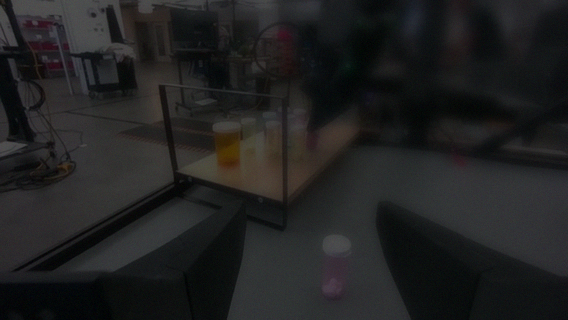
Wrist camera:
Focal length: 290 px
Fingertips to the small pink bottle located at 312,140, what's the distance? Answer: approximately 17.6 inches
